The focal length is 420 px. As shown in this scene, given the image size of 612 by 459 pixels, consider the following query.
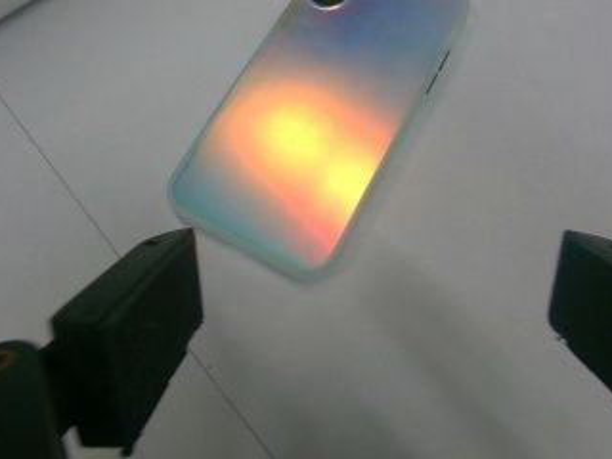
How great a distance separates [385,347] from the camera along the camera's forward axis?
149 millimetres

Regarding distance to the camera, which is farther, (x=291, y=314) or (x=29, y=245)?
(x=29, y=245)

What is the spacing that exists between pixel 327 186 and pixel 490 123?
0.074m

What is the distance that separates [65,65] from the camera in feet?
0.667

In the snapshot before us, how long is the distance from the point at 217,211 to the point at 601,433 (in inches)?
6.32

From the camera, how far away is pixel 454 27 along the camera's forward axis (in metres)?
0.186

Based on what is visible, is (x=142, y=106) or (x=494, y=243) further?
(x=142, y=106)

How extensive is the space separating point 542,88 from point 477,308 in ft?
0.330

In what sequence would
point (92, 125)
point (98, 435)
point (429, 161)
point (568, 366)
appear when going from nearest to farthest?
point (98, 435) < point (568, 366) < point (429, 161) < point (92, 125)

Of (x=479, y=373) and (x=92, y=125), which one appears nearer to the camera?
(x=479, y=373)

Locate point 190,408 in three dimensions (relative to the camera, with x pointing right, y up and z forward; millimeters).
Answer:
(-41, -64, 152)

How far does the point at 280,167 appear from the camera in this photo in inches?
6.89

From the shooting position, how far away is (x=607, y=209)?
0.153m

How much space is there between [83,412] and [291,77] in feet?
0.516

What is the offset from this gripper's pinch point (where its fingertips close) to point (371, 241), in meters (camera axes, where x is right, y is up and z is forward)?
(0.009, 0.002, 0.050)

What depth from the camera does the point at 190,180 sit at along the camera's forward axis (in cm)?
17.8

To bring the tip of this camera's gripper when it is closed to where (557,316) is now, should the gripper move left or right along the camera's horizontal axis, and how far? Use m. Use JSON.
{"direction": "right", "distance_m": 0.038}

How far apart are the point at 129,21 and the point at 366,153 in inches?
5.32

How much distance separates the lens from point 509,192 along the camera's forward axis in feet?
0.526

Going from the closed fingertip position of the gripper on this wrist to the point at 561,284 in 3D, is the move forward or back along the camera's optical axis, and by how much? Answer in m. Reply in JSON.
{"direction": "back", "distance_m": 0.026}

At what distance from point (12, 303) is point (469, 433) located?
17.9cm

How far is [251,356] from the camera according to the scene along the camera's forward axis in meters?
0.155

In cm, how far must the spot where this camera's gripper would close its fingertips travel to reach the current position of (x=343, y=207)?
5.7

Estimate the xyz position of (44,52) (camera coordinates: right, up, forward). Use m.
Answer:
(-0.124, 0.085, 0.207)

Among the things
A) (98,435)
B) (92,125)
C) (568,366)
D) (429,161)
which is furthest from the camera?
(92,125)

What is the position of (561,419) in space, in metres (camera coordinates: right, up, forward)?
(0.087, -0.065, 0.135)

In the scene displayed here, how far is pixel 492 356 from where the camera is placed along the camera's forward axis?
0.144m
